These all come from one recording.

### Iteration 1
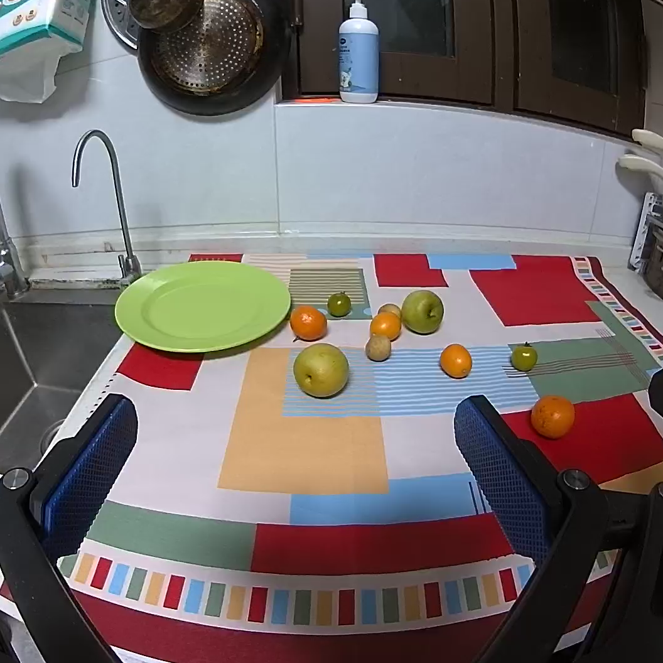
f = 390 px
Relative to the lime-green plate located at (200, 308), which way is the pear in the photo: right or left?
Right.
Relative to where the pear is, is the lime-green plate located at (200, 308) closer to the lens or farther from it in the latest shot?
Farther.

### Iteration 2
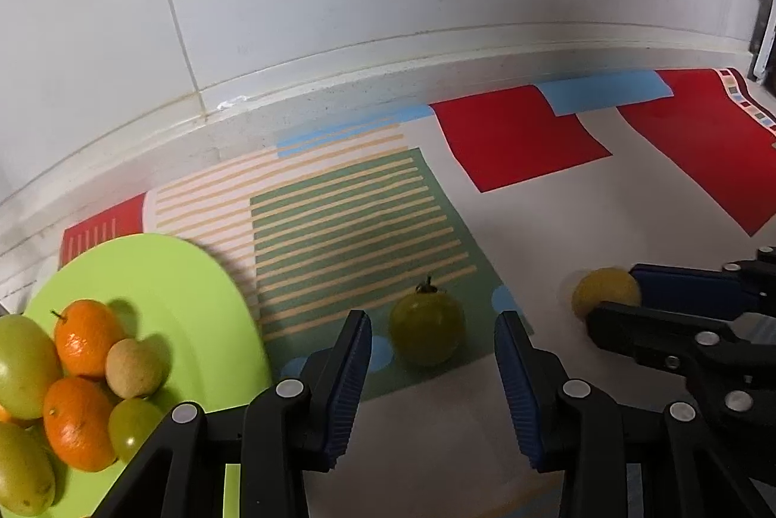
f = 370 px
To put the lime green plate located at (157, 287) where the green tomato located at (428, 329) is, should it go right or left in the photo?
Right.
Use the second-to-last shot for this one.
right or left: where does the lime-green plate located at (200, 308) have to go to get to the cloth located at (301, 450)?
Right.
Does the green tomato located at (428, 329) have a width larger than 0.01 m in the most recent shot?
Yes.
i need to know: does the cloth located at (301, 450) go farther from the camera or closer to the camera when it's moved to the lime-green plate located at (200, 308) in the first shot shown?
Farther.
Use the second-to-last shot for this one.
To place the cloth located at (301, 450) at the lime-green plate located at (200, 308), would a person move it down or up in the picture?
Up.
